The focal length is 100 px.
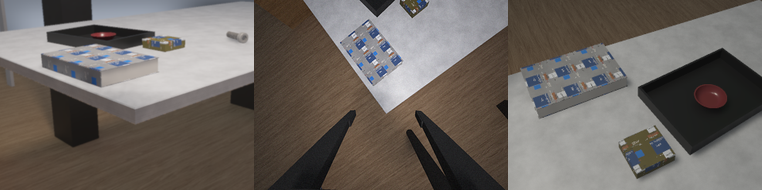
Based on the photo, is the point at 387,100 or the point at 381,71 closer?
the point at 381,71

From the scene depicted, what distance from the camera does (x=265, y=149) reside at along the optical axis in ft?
4.732

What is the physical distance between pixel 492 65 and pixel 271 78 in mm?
3114

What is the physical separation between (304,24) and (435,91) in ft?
7.081

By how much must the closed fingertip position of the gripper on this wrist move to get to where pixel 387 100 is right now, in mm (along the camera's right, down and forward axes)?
(22, -4, 260)

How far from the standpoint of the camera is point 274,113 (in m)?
1.453

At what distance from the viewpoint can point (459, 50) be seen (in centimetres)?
39.7

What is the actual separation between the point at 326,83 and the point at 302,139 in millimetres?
884

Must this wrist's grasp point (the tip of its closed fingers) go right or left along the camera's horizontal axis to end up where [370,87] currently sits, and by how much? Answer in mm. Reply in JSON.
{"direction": "left", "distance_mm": 53}

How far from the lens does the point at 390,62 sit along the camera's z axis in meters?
0.386

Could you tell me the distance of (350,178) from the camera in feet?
4.322

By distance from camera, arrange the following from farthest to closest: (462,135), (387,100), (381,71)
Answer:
1. (462,135)
2. (387,100)
3. (381,71)

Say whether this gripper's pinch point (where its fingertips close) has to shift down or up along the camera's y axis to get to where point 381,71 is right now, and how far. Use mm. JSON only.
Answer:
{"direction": "up", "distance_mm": 121}

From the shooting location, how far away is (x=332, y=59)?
4.624 feet

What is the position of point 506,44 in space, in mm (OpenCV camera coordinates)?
(1589, -636, 1217)

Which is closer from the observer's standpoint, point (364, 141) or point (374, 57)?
point (374, 57)

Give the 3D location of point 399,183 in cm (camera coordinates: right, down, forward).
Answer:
(23.7, 116.5, 126.0)

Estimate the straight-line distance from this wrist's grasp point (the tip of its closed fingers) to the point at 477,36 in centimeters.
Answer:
52.7

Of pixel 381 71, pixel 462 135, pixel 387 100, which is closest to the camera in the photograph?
pixel 381 71

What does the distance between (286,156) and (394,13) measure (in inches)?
84.86

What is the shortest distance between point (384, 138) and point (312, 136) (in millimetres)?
1037

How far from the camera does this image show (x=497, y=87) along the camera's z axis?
3.957ft

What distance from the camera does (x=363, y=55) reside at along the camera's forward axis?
1.301 feet

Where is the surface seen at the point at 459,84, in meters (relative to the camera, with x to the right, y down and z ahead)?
(1.017, -0.138, 1.246)

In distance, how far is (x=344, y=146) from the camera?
52.81 inches

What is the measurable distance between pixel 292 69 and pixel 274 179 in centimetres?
165.0
